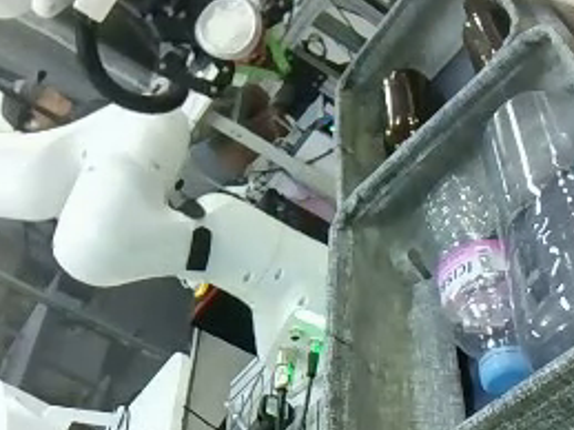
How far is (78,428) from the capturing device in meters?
1.329

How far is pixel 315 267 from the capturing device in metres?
1.011

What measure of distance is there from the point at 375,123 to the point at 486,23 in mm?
210

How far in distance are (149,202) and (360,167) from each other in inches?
11.72

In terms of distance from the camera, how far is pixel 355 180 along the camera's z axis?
73.7 cm

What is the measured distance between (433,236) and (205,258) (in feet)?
1.462

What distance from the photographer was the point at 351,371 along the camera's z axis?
19.31 inches

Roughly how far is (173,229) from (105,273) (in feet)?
0.324

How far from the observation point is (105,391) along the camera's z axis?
4230 mm

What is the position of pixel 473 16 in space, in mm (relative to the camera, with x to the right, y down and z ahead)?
(170, -183, 713)

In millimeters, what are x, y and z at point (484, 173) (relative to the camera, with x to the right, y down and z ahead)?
(141, -31, 568)

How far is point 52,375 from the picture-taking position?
13.346 feet

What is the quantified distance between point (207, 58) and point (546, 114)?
0.290 m

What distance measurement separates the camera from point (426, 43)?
85.9cm

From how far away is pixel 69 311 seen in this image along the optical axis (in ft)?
14.317

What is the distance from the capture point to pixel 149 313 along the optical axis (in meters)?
4.668

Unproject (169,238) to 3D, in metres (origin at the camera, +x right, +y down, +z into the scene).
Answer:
(-0.142, 0.027, 0.971)

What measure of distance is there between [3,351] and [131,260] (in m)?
3.318
